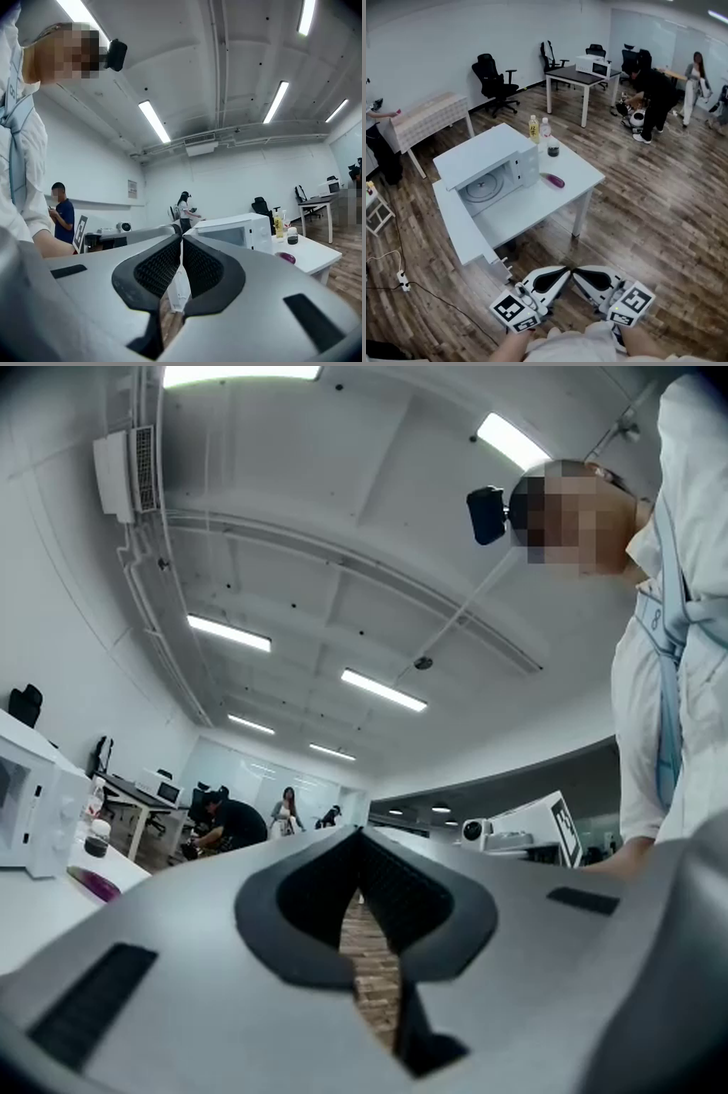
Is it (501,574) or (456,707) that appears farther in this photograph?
(456,707)

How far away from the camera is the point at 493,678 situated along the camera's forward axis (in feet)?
10.090

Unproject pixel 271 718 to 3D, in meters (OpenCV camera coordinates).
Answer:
(-2.593, -0.338, 5.772)

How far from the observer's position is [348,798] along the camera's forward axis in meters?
5.973

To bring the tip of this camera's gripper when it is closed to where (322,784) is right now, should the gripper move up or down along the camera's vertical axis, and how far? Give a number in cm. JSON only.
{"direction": "down", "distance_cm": 146.6}

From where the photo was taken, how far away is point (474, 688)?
11.113ft

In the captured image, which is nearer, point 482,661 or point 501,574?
point 501,574

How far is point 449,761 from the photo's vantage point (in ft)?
12.515

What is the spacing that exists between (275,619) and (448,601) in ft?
7.858

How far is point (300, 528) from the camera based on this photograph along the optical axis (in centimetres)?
157.1

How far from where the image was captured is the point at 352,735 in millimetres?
5969

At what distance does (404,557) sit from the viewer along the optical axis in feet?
5.722

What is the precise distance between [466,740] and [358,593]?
289.0 centimetres

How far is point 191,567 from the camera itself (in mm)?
2094

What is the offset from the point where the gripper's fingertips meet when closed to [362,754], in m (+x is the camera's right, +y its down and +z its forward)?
(-0.025, 0.703, 6.340)

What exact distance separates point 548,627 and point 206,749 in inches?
281.00

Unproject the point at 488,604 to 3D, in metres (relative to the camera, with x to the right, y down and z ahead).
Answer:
(1.357, -1.356, 1.948)

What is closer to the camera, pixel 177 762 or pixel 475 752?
pixel 475 752

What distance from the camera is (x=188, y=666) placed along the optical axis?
11.840ft

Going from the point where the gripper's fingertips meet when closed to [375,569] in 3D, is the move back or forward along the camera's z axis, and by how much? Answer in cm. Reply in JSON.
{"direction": "forward", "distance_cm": 184.7}

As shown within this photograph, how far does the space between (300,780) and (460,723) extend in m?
4.181

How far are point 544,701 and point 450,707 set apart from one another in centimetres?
176.9

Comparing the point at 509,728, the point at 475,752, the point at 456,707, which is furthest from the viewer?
the point at 456,707

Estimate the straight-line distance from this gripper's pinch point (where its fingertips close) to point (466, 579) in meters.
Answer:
2.535

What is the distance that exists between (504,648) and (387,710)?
102.40 inches

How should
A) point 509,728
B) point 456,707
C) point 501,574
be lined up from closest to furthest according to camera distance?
point 501,574 < point 509,728 < point 456,707

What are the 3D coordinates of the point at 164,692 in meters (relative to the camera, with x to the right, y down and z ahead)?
(-4.081, -0.757, 3.382)
